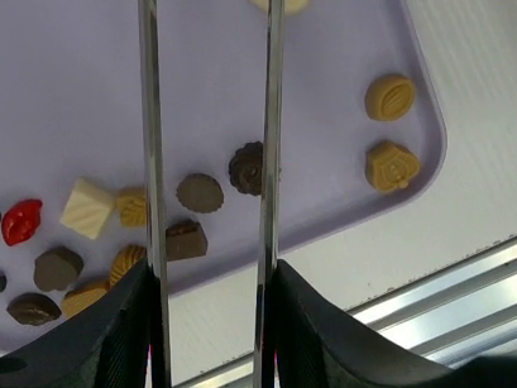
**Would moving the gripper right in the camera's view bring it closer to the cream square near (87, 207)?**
no

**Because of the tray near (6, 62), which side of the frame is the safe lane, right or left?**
right

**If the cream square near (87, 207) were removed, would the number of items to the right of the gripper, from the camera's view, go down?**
no

